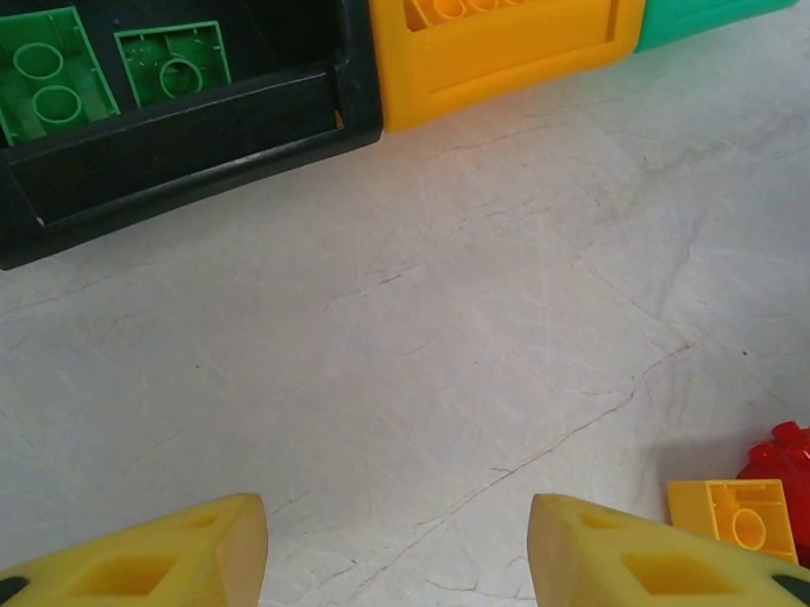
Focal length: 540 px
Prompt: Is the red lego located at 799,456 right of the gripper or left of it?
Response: right

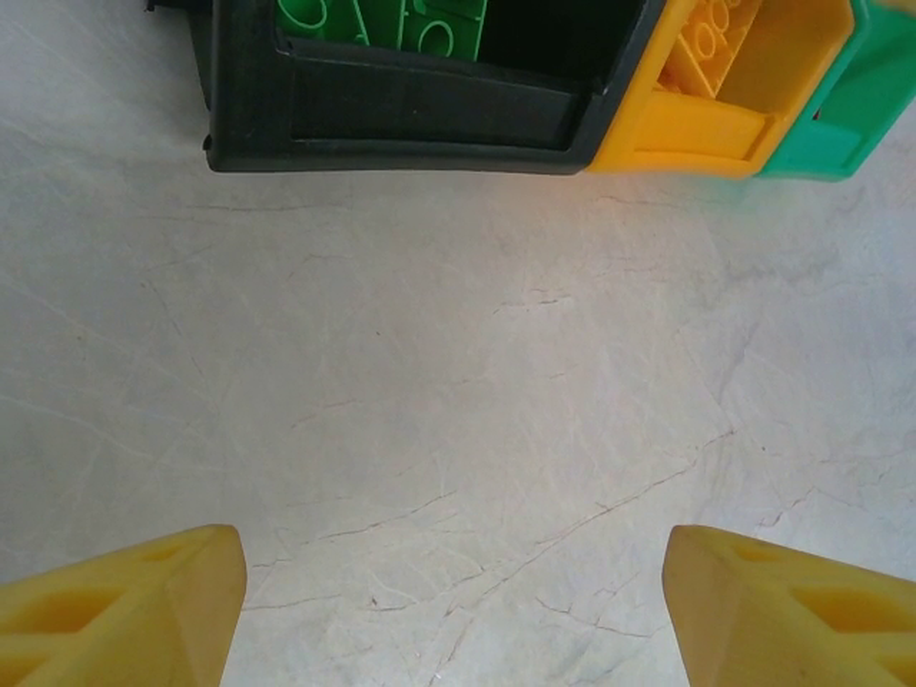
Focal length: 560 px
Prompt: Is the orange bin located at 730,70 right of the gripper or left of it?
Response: right

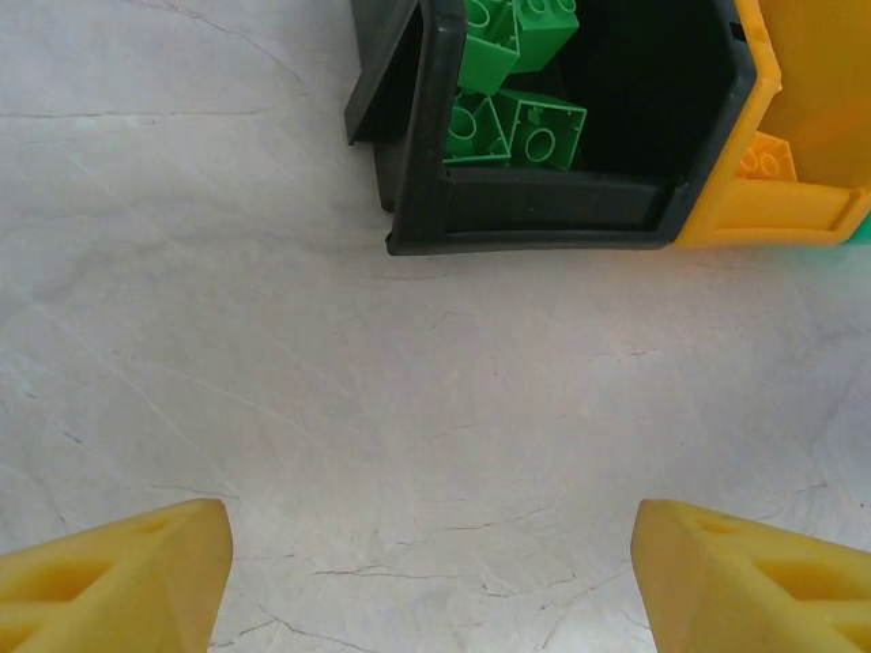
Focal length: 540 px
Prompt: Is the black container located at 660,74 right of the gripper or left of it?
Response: right

